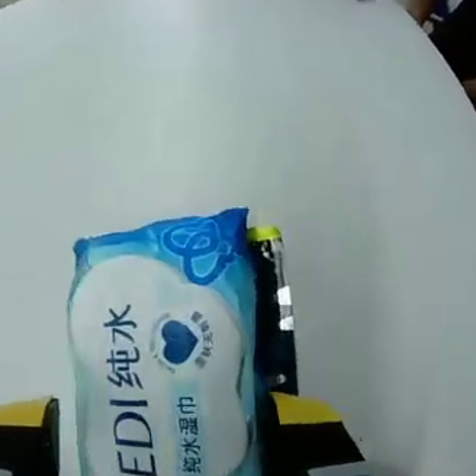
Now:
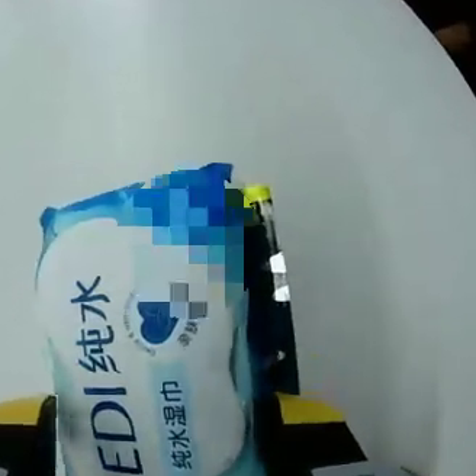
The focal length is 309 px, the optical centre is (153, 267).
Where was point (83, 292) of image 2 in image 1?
[114, 318]
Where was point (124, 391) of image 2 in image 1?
[145, 403]
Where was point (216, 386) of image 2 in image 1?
[224, 404]
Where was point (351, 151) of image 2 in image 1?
[364, 194]
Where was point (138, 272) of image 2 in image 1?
[164, 302]
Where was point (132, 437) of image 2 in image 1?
[150, 444]
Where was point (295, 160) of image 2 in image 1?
[310, 200]
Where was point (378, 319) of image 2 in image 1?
[372, 353]
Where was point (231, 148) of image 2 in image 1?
[252, 185]
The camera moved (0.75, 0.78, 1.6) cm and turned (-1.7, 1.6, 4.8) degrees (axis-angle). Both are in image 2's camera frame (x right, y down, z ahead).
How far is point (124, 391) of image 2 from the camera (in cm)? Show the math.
Match in image 1: (145, 403)
Lens distortion: too large to triangulate
Depth ~ 9.7 cm
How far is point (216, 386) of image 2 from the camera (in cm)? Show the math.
Match in image 1: (224, 404)
Lens distortion: too large to triangulate
Depth ~ 9.0 cm
